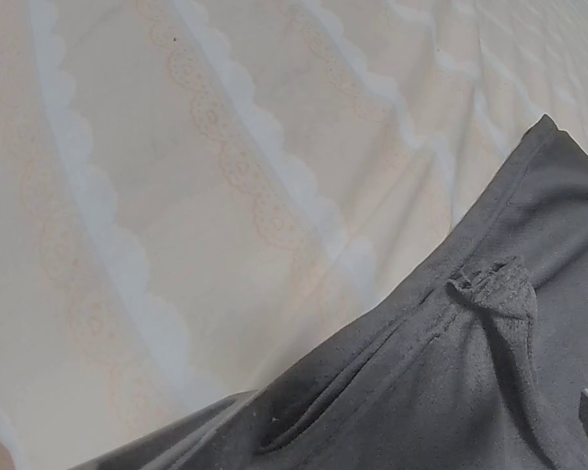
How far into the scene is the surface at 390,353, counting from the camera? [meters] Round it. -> approximately 0.12 meters
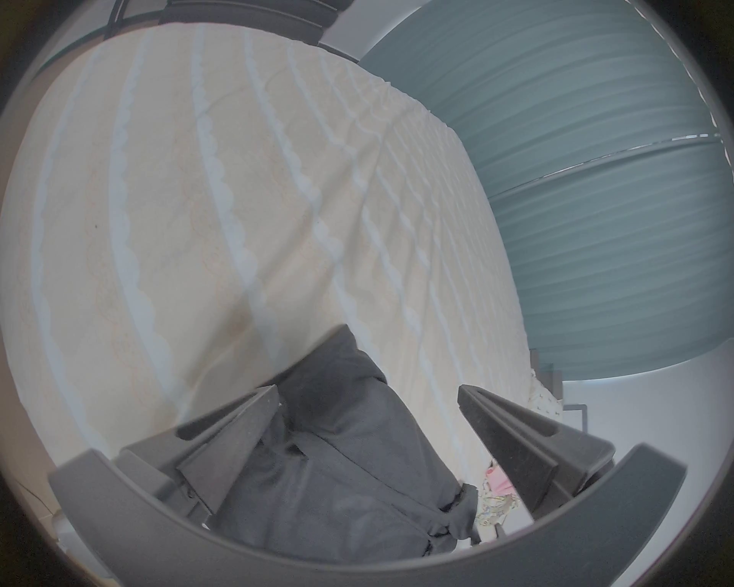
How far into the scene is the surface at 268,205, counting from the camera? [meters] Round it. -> approximately 0.15 meters
